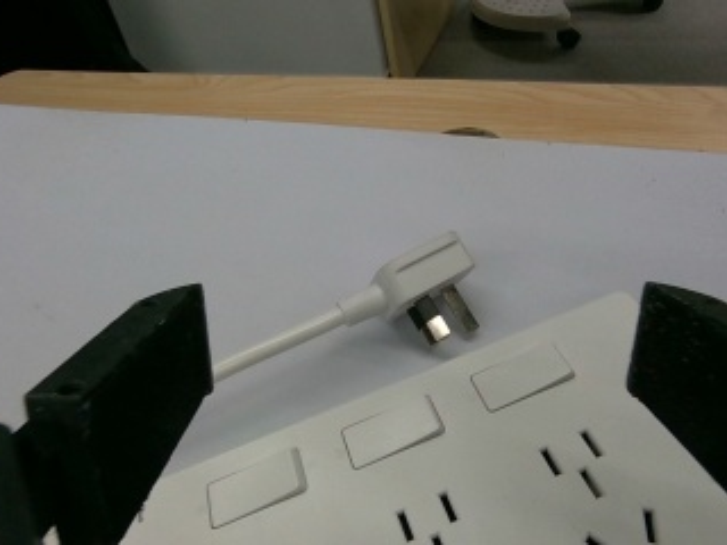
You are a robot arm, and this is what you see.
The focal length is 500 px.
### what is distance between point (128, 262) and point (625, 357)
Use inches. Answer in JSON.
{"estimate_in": 9.4}

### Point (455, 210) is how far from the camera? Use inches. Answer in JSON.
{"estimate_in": 9.6}

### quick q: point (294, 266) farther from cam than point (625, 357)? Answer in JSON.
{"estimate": true}

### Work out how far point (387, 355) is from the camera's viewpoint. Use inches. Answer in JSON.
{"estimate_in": 7.7}

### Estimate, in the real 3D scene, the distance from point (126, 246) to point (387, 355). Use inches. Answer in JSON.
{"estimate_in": 6.6}

